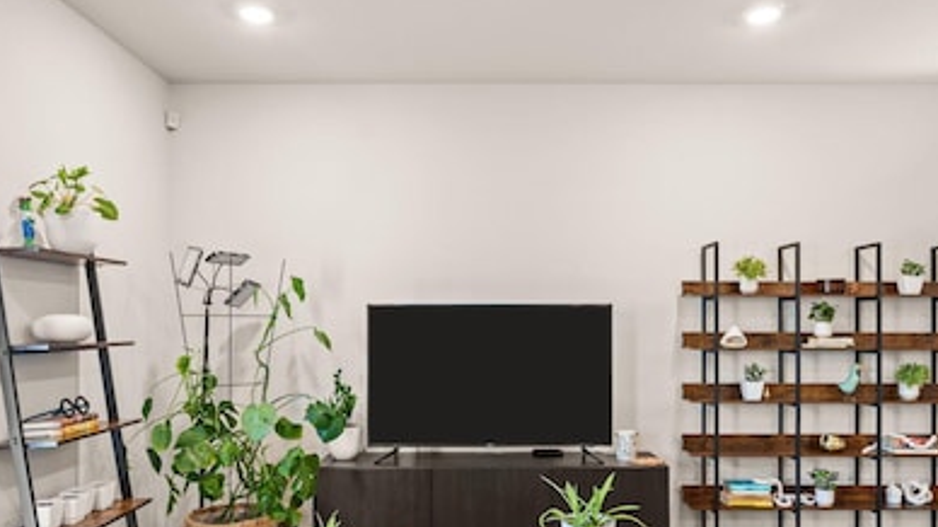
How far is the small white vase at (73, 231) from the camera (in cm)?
279.1
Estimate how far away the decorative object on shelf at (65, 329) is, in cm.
274.7
